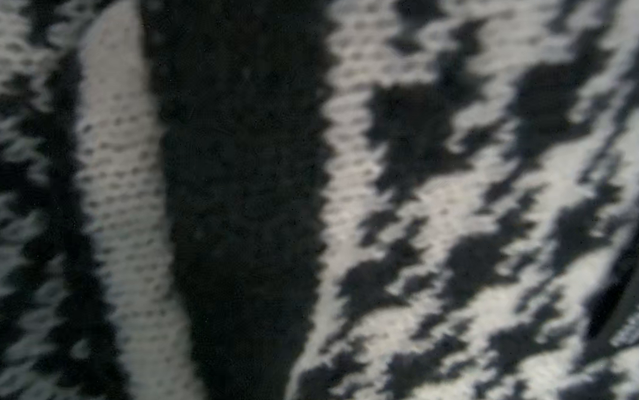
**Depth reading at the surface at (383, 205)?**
0.069 m

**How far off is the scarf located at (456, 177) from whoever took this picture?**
0.071 m

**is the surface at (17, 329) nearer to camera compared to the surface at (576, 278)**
Yes

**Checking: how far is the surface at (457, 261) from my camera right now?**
0.081 m

